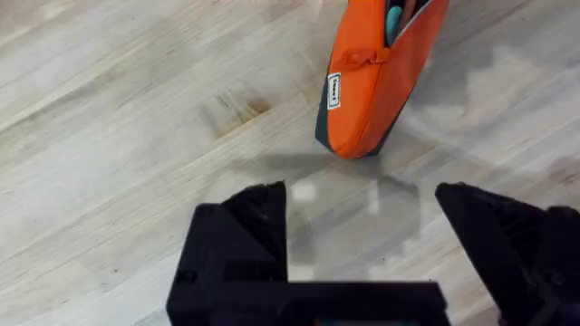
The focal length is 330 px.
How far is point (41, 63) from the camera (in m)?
0.395
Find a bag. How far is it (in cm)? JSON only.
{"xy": [376, 77], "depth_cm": 29.7}
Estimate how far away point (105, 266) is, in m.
0.381
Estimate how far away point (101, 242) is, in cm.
38.2
